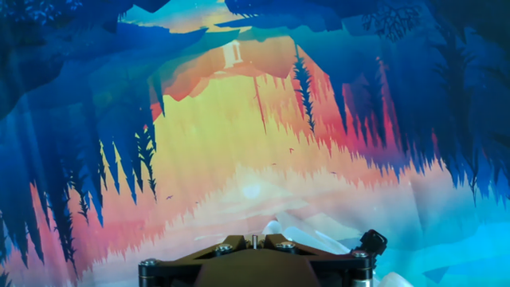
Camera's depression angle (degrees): 89
